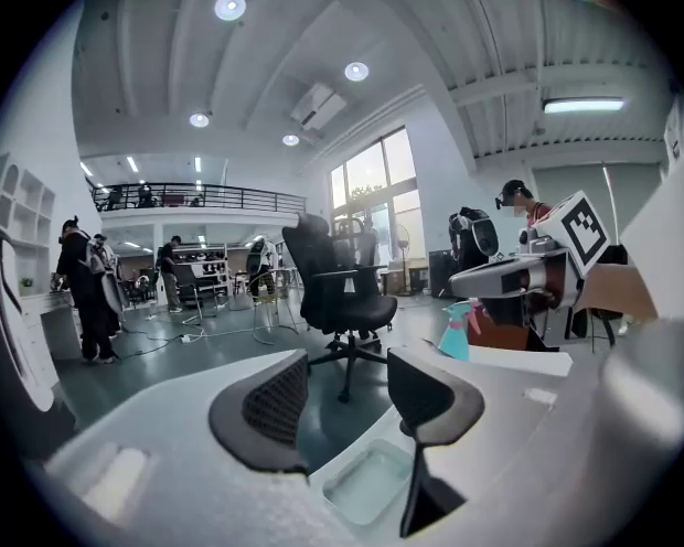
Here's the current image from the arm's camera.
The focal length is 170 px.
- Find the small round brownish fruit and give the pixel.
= not in view
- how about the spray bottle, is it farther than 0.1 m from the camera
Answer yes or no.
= yes
